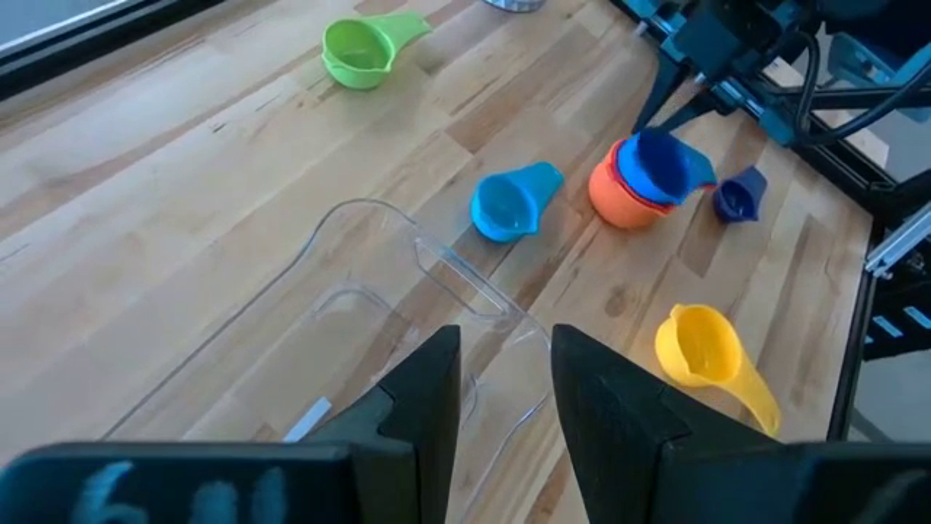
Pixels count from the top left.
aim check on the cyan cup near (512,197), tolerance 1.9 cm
no

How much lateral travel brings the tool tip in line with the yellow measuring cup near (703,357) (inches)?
right: 8.1 in

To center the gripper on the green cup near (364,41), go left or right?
left

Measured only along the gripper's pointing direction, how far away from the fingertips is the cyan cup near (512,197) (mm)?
338 mm

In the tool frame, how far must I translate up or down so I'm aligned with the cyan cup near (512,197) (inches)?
down: 1.3 in

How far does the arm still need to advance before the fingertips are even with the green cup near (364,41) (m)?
0.412 m

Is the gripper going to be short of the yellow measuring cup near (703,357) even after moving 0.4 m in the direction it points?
no

